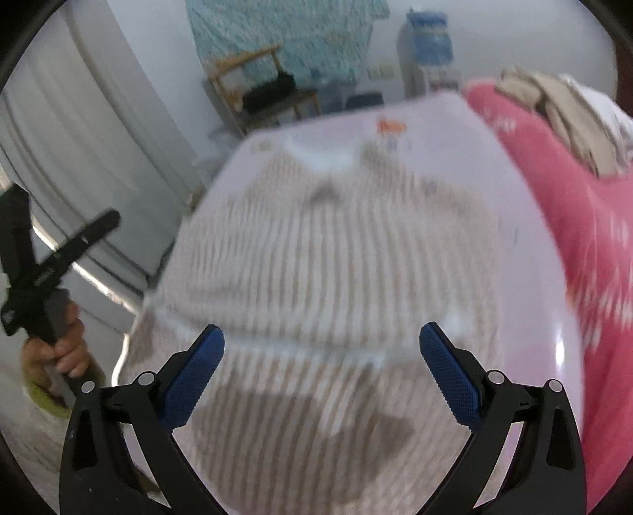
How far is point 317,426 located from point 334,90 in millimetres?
1690

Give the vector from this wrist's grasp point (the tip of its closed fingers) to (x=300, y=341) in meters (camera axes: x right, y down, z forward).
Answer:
(-0.018, 0.028, 0.058)

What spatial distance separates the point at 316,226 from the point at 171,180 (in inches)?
59.54

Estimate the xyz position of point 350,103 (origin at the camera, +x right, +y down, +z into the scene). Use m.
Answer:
(0.169, -0.931, 1.228)

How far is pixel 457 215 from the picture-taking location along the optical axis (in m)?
0.207

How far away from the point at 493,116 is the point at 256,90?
40.98 inches

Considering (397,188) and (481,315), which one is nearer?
(481,315)

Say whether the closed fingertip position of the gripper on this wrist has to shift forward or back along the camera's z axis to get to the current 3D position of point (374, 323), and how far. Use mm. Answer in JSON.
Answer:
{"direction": "forward", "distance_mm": 52}

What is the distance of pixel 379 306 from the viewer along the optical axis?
0.189 meters

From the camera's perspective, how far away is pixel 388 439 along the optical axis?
134mm

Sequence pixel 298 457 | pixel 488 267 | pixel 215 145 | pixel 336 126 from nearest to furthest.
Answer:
pixel 298 457 → pixel 488 267 → pixel 336 126 → pixel 215 145

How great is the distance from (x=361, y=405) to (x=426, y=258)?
0.129 m

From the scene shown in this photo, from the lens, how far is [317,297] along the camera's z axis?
8.25 inches

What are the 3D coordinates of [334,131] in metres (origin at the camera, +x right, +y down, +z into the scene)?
(0.024, -0.260, 0.444)

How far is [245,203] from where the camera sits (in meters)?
0.337

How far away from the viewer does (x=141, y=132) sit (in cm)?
100.6

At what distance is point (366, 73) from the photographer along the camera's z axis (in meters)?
1.214

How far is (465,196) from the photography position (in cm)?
23.1

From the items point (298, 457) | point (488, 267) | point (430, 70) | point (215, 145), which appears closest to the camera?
point (298, 457)

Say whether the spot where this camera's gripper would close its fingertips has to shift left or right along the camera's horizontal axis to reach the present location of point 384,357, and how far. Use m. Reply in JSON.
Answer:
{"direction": "right", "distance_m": 0.042}

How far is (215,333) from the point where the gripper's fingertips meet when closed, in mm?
58

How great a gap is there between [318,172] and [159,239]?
1.272m

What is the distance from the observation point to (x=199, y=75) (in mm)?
1173

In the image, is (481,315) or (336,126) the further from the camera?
(336,126)

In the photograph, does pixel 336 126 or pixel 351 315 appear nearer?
pixel 351 315

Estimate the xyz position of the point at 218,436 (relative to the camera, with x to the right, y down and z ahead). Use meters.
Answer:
(-0.090, 0.152, 0.158)

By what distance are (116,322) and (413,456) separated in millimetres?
1415
